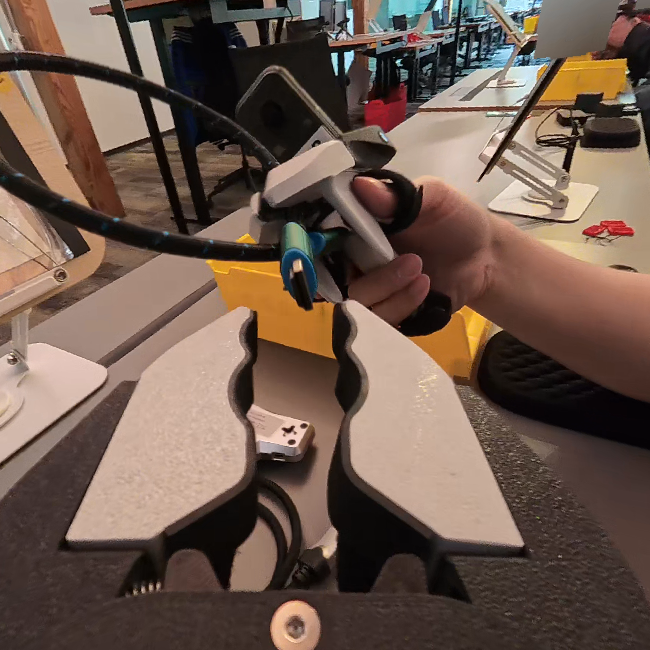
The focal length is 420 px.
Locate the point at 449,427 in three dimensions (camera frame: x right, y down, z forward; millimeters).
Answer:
(24, 21, 84)

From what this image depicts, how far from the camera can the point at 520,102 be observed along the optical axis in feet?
5.642

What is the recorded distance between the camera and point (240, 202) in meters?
3.054

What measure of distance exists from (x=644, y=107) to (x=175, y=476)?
2204mm

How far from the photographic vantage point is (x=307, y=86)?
4.977 ft

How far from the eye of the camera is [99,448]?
0.242ft

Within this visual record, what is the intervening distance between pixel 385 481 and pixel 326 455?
30.5 cm

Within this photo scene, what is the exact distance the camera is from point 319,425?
39.2 centimetres

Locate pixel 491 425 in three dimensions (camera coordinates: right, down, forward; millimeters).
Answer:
(33, 21, 85)

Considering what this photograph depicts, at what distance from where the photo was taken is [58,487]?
6.6 cm

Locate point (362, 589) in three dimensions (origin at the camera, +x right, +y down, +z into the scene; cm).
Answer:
(2.4, 17.5, 27.0)

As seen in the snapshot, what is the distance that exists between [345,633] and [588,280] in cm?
33.7

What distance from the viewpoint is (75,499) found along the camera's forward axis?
0.064 m

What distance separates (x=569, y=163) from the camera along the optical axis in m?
1.103

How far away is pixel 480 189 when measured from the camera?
3.252ft
